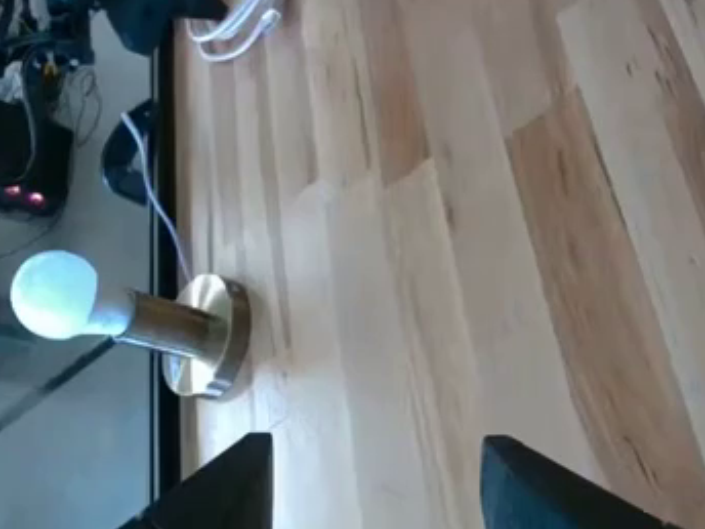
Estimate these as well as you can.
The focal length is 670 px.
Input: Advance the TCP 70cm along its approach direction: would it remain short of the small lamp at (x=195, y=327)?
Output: no
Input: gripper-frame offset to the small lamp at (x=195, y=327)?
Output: Move the gripper 0.103m left, 0.087m down and 0.373m forward.
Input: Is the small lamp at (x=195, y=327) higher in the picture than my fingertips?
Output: Yes.
